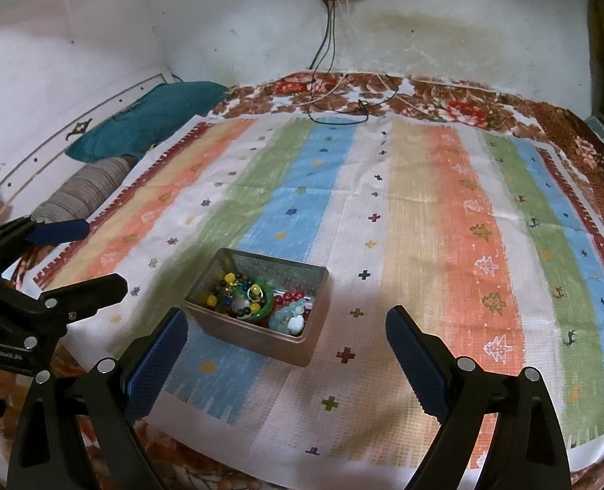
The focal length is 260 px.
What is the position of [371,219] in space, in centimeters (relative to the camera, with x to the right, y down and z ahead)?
(11.2, -4.1, 41.1)

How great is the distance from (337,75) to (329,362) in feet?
3.404

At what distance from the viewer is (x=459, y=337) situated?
0.255 m

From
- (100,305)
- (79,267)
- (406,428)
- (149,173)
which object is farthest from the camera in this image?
(149,173)

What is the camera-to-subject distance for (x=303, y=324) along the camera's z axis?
291mm

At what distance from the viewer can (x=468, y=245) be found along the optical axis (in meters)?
0.348

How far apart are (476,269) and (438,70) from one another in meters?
0.874

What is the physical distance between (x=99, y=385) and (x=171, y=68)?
1534 mm

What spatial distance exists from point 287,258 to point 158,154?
2.178 feet

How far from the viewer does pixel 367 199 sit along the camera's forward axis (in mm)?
447

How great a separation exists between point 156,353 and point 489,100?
3.658 ft

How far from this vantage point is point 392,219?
1.321 ft

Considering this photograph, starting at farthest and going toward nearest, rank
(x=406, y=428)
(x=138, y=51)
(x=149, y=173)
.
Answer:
(x=138, y=51) > (x=149, y=173) > (x=406, y=428)

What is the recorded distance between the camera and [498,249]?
0.334 meters

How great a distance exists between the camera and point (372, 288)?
32.3cm

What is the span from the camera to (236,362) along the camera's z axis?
0.269 metres

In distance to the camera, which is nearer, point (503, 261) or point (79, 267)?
point (503, 261)

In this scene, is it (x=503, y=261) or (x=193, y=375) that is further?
(x=503, y=261)

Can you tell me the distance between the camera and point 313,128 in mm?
697

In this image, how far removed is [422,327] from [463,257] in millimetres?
141

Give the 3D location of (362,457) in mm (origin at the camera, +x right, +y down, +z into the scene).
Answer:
(57, 193, 177)

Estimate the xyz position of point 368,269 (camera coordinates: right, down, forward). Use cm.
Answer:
(9.0, 3.2, 34.5)

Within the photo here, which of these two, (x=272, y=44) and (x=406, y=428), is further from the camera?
(x=272, y=44)
